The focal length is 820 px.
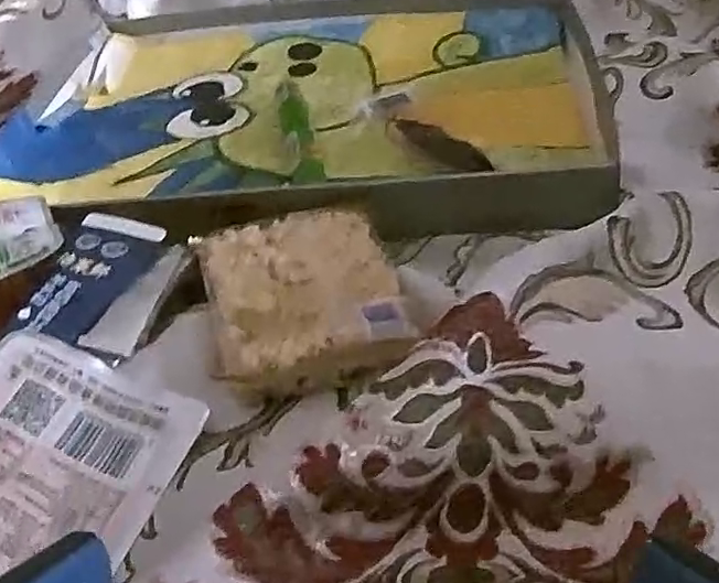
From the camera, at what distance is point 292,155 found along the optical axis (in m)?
0.481

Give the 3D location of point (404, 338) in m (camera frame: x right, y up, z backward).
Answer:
(0.017, -0.018, -0.308)

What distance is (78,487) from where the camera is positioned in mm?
281

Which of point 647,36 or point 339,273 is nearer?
point 339,273

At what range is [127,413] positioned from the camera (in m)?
0.304

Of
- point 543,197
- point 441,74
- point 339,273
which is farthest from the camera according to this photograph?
point 441,74

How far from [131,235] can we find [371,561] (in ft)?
0.690

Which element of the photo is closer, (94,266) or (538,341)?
(538,341)

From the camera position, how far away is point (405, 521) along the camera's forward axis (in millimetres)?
249

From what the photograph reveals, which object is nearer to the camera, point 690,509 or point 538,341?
point 690,509

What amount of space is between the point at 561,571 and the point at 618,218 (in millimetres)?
168

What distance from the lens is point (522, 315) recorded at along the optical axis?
291 mm

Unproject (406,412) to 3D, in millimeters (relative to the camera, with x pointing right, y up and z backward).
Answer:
(14, -37, -250)

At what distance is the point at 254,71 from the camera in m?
0.575

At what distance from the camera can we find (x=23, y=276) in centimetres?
35.7

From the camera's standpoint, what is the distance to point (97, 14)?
2.081ft

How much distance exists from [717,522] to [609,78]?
0.348 m

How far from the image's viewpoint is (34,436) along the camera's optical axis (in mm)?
293

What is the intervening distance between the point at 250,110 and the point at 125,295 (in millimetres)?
222

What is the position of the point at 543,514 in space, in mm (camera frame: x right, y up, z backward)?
(59, -71, -250)

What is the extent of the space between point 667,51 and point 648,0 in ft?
0.472

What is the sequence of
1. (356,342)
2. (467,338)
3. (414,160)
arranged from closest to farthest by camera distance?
(467,338) < (356,342) < (414,160)

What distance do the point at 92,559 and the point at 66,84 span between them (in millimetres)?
522
